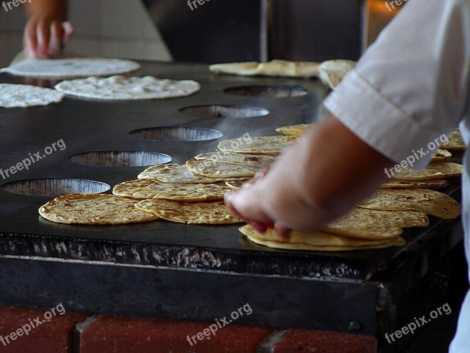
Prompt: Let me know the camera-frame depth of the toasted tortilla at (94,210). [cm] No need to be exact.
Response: roughly 139 centimetres

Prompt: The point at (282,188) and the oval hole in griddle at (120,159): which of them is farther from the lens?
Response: the oval hole in griddle at (120,159)

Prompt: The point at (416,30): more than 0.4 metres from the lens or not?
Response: yep

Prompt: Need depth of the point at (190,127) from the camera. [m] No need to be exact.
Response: roughly 1.98 metres

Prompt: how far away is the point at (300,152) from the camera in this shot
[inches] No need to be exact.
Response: roughly 39 inches

